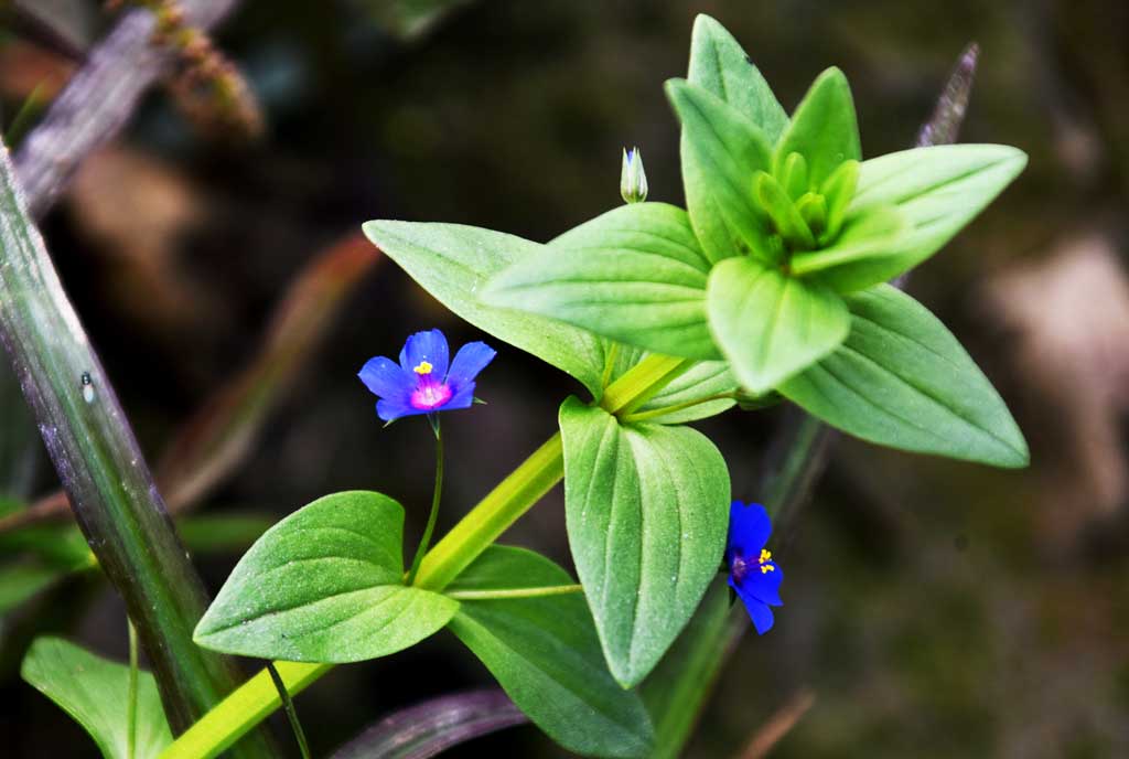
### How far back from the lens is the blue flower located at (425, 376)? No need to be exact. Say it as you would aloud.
twelve centimetres

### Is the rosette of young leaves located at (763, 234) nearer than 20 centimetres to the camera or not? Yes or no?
yes

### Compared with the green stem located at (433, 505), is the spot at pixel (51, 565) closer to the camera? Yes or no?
no

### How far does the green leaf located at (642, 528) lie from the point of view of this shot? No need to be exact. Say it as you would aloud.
twelve centimetres

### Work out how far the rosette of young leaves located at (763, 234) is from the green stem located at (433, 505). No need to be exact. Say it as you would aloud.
three centimetres

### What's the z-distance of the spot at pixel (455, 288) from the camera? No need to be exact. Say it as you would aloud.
twelve centimetres

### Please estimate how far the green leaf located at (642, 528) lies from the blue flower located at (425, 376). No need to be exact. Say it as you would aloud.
two centimetres

